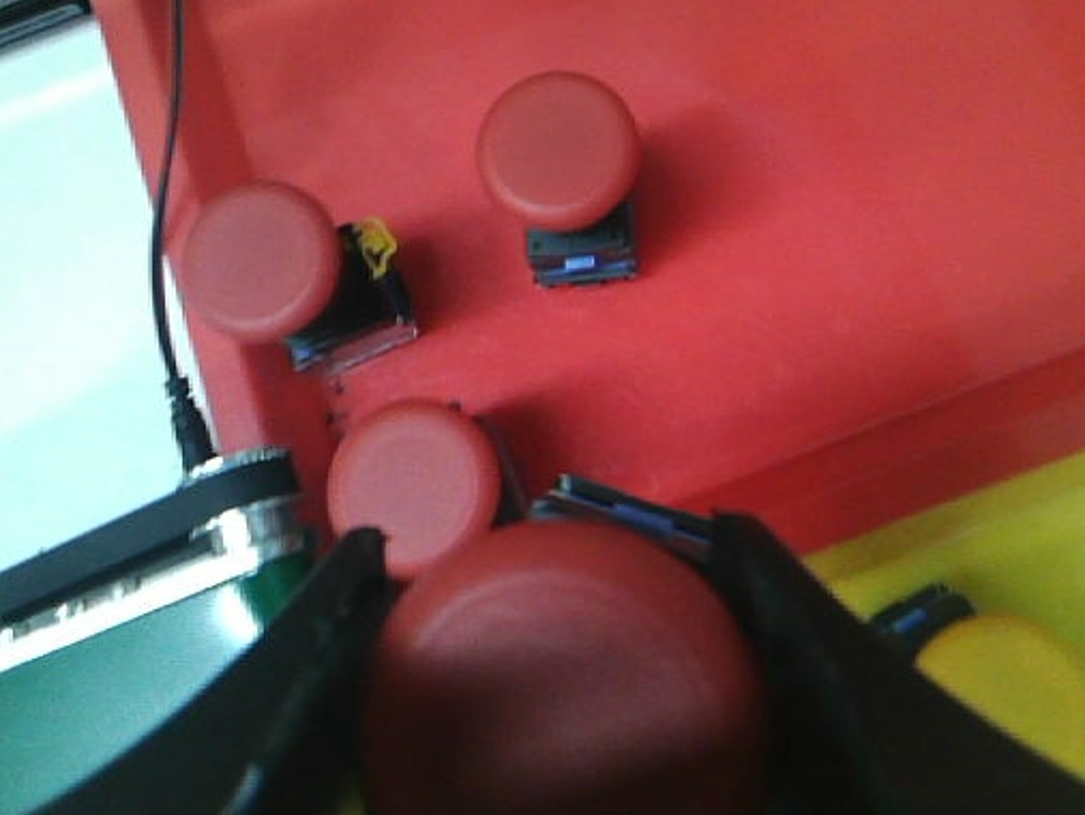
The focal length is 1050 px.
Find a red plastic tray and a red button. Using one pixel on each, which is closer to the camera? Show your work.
Red plastic tray: at (923, 63), depth: about 31.9 cm
Red button: at (560, 136), depth: about 24.6 cm
Depths: 24.6 < 31.9
Closer: red button
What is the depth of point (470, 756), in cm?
8.4
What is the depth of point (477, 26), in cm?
33.8
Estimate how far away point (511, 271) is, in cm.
31.8
